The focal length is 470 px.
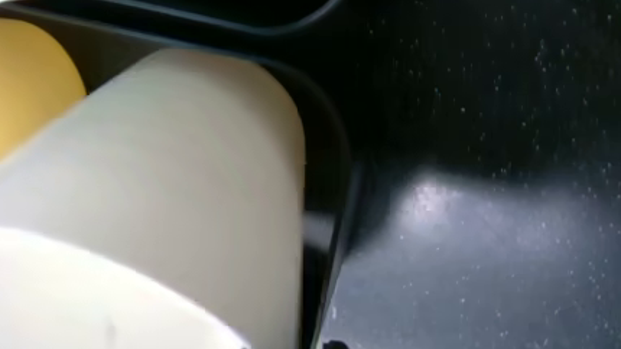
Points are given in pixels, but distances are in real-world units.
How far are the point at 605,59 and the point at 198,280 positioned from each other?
10.8 cm

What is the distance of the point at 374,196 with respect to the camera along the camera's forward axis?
153mm

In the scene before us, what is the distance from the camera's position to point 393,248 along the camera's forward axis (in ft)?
0.515

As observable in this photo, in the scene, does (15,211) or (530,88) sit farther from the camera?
(530,88)

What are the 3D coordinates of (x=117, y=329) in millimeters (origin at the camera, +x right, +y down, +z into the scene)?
(-45, 37, 107)

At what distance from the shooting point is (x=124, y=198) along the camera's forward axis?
0.077m

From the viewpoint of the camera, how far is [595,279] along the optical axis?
0.443 feet

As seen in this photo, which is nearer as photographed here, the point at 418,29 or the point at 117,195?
the point at 117,195

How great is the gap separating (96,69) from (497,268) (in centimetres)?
15.5

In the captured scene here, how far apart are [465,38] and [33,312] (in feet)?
0.411

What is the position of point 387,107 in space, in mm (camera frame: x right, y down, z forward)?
(23, -19, 140)

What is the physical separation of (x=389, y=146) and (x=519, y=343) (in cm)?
7.7

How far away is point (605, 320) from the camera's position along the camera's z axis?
138 millimetres

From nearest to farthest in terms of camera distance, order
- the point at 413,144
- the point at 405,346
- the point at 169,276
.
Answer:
1. the point at 169,276
2. the point at 413,144
3. the point at 405,346

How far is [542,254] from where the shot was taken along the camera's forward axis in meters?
0.138

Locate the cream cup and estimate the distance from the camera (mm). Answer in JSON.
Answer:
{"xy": [110, 208], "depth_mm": 74}

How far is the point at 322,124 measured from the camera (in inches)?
5.90

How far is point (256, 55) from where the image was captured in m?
0.149
